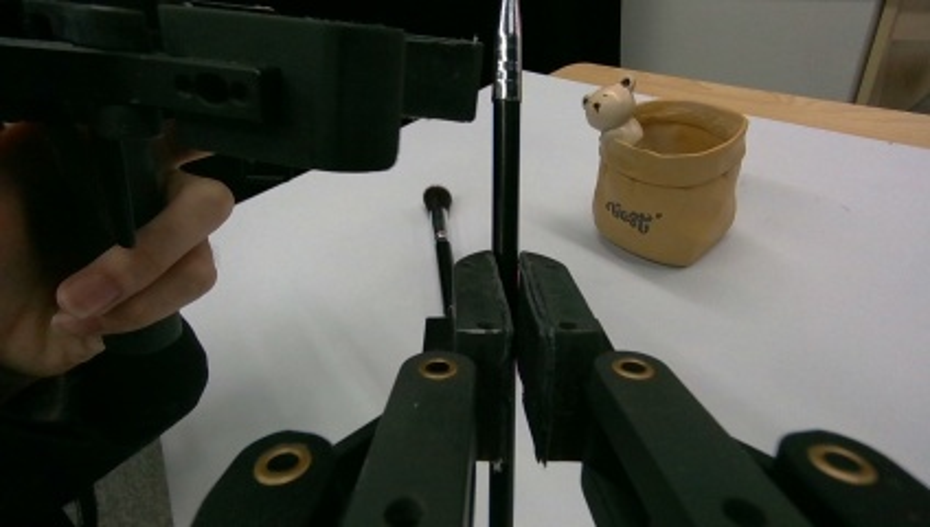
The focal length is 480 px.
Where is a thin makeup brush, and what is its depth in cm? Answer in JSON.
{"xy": [505, 141], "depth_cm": 8.5}
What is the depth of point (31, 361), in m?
0.166
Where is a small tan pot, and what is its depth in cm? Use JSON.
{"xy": [663, 187], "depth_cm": 25.9}
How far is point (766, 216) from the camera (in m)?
0.307
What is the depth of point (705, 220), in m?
0.269
